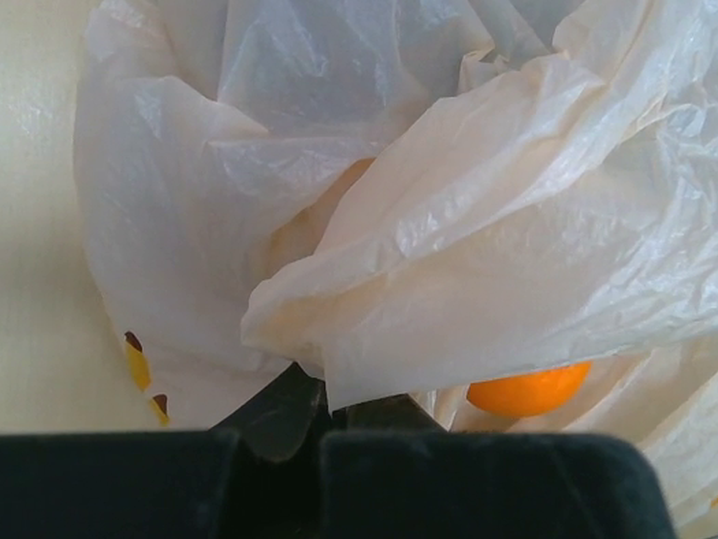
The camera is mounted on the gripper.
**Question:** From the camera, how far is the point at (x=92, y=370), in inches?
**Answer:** The depth is 8.5 inches.

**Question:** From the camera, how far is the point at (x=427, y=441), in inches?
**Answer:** The depth is 1.3 inches.

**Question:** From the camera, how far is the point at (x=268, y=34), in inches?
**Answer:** The depth is 7.6 inches.

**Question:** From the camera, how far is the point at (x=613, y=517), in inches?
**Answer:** The depth is 1.2 inches.

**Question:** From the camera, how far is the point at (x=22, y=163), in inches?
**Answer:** The depth is 7.8 inches.

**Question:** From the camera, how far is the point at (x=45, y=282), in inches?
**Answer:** The depth is 8.1 inches.

